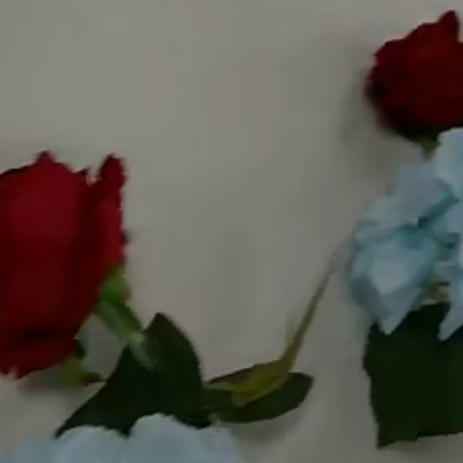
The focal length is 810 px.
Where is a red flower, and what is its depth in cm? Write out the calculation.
Location: (42, 247)
Opposite edges: (19, 170), (83, 322)
Size in the image = √((83 − 19)² + (322 − 170)²) = 165 px
Physical size ≈ 6.5 cm
Depth = focal length × physical size / size in the image = 810 × 6.5 / 165 = 31.9 cm
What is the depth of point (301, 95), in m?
0.50
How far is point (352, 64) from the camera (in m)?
0.54
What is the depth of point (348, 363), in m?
0.43
